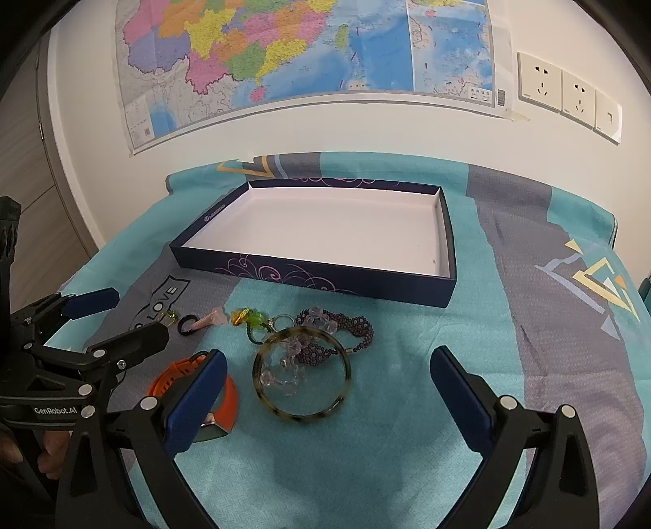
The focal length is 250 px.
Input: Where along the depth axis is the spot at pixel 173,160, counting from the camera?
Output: That's 51.0 centimeters.
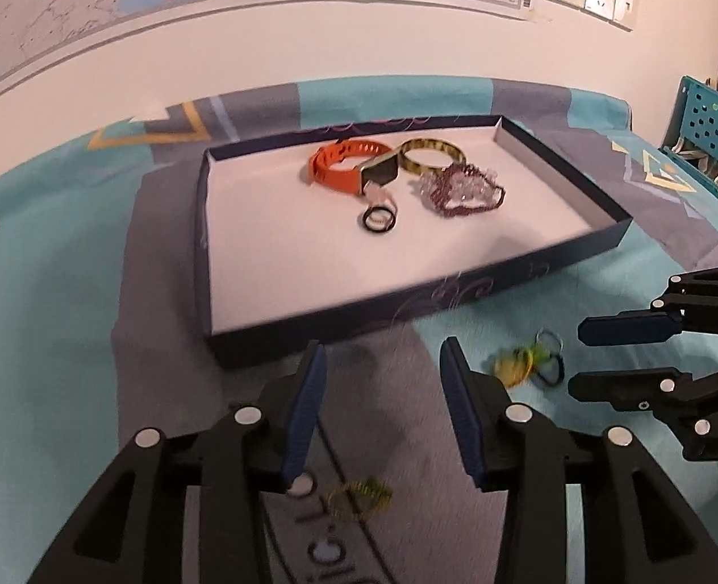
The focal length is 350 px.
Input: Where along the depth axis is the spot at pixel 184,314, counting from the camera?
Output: That's 18.2 centimeters.
